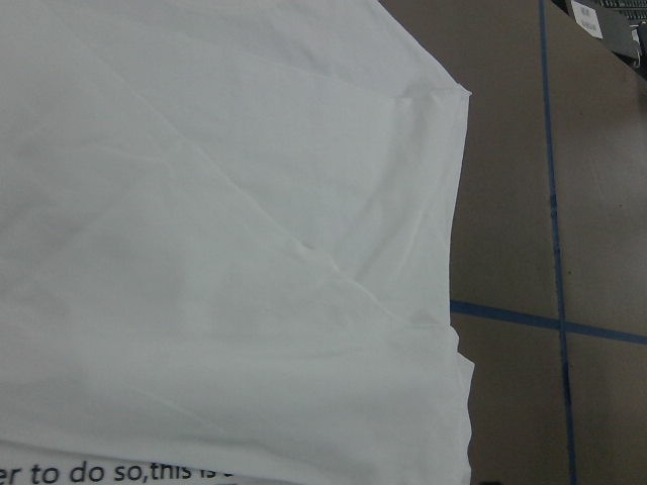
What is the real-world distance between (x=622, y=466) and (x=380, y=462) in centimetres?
32.5

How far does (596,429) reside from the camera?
46.6 cm

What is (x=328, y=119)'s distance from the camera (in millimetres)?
355

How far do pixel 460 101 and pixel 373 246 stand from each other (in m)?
0.19

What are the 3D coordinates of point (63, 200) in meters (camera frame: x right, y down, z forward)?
(-0.135, -0.023, 0.243)

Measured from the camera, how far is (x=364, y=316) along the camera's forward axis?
33.2cm

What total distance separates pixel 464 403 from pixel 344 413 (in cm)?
12.0

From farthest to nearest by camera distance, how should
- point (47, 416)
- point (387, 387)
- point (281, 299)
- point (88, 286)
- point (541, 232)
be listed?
point (541, 232), point (387, 387), point (281, 299), point (88, 286), point (47, 416)

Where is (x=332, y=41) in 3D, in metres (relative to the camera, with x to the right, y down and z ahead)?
(0.006, -0.161, 0.373)

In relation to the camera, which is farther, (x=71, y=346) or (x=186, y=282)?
(x=186, y=282)

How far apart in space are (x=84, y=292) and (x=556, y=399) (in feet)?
1.36

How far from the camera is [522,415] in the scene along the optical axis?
410mm

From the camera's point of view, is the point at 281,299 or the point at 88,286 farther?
the point at 281,299

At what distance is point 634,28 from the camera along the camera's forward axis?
860mm

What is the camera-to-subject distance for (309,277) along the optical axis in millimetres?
314

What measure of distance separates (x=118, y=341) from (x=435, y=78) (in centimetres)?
35.2

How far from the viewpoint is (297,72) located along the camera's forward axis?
0.35 meters

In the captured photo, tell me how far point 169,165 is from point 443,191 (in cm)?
23.6

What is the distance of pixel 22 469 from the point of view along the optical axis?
0.680 feet

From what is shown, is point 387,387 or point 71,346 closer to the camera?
point 71,346

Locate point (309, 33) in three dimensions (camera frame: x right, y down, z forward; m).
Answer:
(-0.011, -0.163, 0.362)

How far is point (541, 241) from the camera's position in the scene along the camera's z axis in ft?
1.57

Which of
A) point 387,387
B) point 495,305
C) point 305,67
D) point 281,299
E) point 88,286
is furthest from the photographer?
point 495,305
